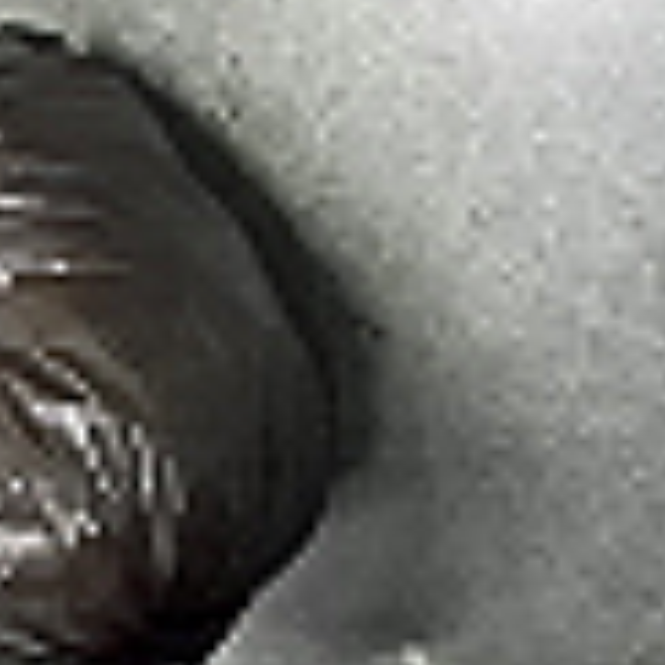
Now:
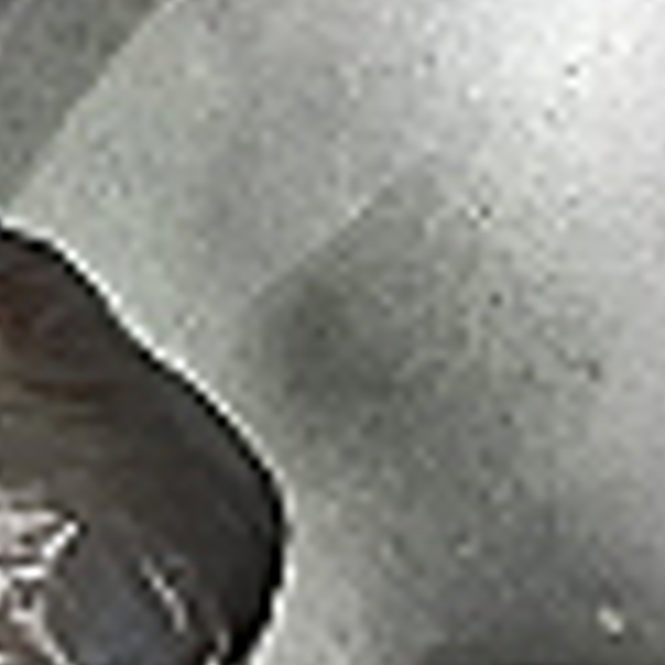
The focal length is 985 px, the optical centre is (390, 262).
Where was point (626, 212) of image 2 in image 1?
[403, 105]
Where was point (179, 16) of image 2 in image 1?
out of view
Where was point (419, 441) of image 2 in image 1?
hidden
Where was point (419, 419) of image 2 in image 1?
hidden
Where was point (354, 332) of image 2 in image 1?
hidden
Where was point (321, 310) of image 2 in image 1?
hidden
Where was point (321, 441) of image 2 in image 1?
hidden
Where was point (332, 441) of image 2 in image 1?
hidden
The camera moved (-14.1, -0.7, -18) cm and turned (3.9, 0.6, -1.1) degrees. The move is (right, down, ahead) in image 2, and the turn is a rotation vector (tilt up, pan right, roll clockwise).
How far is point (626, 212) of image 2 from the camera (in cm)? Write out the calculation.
Same point in image 1: (403, 105)
Lens distortion: small
With the camera's turn undone = (403, 105) rotated by (-3.9, -0.6, 1.1) degrees = (395, 173)
Parallax in x = 395 - 626 = -231 px
Pixels from centre = 395 - 390 = 5 px
Depth = (focal length · move right - pixels from centre · move ahead) / parallax = (985 · (-14.1) - 5 · (-18)) / (-231) = (-13888.5 - (-90)) / (-231) = -13798.5 / (-231) = 59.7 cm
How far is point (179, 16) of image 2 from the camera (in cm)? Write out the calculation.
Same point in image 1: out of view, so can't triangulate
Depth by eye ≈ 81.0 cm
